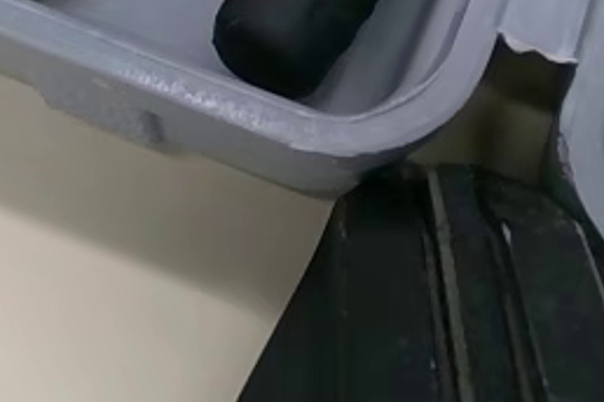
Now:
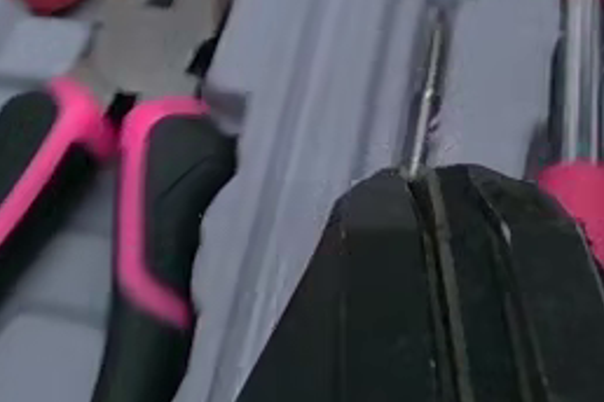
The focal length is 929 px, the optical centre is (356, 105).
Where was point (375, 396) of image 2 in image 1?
on the gripper
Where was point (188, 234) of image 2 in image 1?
out of view
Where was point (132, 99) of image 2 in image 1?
out of view
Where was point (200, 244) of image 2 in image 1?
out of view
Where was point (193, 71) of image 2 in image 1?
out of view
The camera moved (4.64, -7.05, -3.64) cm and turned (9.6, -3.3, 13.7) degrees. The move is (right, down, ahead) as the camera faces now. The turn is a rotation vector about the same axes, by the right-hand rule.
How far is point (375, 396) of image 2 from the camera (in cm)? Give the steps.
Same point in image 1: it moves with the camera, so can't triangulate
Estimated depth ≈ 6.0 cm
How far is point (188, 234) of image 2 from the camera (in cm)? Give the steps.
Same point in image 1: out of view, so can't triangulate
Estimated depth ≈ 16.1 cm
